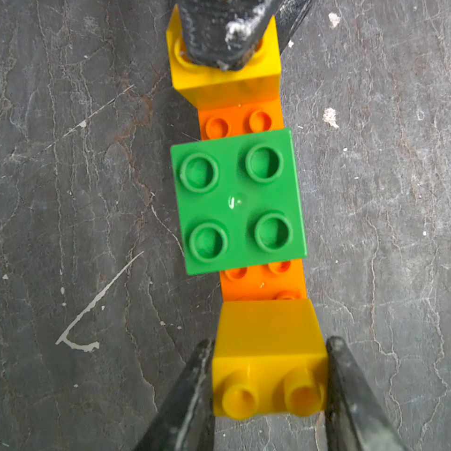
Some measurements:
The width across the green square brick seen at <236, 175> works out to 1.4 inches.
The small yellow lego brick seen at <270, 360> measures 1.2 inches across.
The camera's distance to the small yellow lego brick seen at <270, 360> comes out to 3.2 inches.
